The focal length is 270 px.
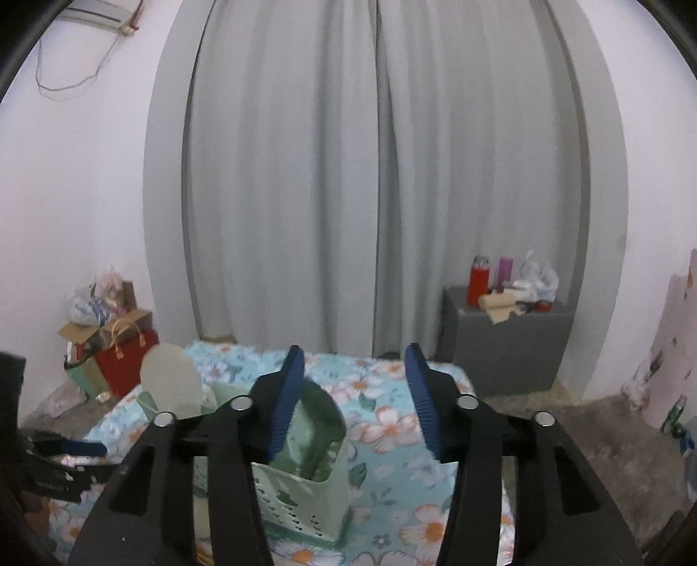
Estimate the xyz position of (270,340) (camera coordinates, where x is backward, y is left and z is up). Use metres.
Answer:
(-1.303, 0.440, -0.272)

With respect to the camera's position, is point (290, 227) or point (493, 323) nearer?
point (493, 323)

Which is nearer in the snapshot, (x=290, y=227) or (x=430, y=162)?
(x=430, y=162)

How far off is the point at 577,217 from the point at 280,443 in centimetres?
146.0

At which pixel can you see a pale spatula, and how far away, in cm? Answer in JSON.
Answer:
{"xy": [172, 383], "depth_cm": 19.6}

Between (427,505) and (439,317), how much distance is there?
104.4 cm

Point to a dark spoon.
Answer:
[318,429]

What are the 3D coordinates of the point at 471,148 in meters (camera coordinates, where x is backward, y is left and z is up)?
(-0.946, -0.485, 0.583)

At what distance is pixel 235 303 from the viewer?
1261mm

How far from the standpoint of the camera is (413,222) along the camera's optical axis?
0.949m

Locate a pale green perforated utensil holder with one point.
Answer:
[301, 492]

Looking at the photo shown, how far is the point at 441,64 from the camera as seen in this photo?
0.792 m

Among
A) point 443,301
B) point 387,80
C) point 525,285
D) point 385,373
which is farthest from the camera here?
point 443,301

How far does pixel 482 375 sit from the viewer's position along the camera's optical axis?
0.928m

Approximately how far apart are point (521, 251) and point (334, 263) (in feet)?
2.803

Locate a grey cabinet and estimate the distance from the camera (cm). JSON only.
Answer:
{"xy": [501, 340], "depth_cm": 86.9}

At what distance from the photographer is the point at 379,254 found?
1.060m

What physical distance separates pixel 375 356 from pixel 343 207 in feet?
2.250

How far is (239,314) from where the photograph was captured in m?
1.278

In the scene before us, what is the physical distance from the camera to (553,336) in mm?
839

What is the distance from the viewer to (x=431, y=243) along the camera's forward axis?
42.02 inches
